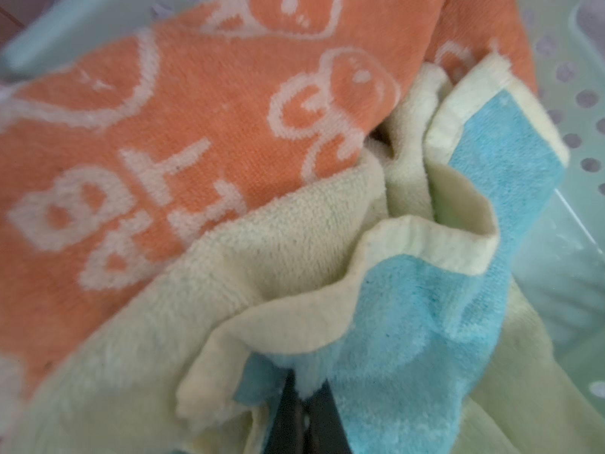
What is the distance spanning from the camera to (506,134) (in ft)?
0.40

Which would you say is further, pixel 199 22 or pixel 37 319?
pixel 199 22

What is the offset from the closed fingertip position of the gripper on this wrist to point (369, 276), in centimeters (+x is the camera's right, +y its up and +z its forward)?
(2.4, 3.6, 0.1)

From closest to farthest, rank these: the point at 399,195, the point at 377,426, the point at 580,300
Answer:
1. the point at 377,426
2. the point at 399,195
3. the point at 580,300

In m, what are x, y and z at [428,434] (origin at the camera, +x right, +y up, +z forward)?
(0.046, -0.070, 0.089)

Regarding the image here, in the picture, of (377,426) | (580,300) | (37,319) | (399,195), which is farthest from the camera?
(580,300)

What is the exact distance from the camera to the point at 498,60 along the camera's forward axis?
11.8cm

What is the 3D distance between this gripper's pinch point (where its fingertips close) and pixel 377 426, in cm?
2.9

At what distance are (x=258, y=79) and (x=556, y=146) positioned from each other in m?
0.14

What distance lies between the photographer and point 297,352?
7.2cm

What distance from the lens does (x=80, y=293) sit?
67mm

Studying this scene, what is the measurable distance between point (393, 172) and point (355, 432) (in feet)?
0.30

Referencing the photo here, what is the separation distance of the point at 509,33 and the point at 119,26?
6.31 inches

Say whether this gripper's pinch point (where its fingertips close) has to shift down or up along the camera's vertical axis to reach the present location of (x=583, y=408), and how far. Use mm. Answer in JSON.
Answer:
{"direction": "down", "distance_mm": 20}

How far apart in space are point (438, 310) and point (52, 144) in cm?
13.7

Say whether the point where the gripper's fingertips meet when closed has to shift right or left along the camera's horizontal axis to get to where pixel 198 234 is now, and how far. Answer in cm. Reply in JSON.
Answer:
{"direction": "left", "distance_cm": 3.1}

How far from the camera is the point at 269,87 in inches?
3.36

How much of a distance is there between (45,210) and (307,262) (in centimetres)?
6.9

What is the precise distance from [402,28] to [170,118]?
0.334 feet

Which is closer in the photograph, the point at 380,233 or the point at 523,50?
the point at 380,233

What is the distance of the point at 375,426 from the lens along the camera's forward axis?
0.09 metres

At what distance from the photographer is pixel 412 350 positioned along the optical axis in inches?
3.98

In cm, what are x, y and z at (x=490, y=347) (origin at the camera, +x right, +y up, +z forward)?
(8.5, -5.1, 11.2)

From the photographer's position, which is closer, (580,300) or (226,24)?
(226,24)

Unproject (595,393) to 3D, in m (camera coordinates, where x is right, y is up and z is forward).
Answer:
(0.147, -0.078, 0.123)

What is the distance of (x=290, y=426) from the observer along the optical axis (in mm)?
65

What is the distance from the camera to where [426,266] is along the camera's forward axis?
0.326 ft
